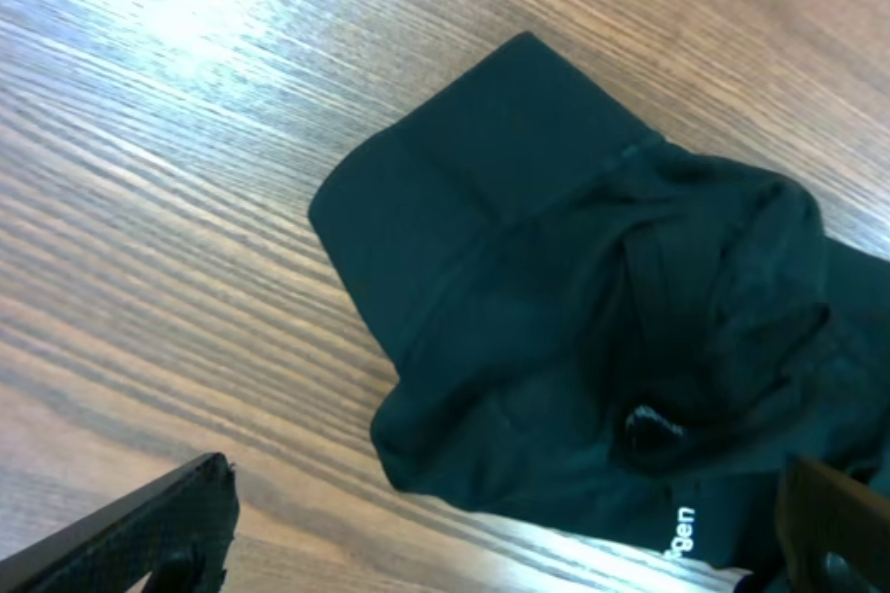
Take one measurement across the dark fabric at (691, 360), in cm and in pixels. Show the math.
Real size: about 19.0 cm
Endpoints: (595, 534), (790, 182)
Size in pixels = sqrt((790 - 595)^2 + (534 - 182)^2) = 402 px
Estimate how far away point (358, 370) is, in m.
0.253
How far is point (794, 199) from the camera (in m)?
0.223
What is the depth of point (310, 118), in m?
0.226
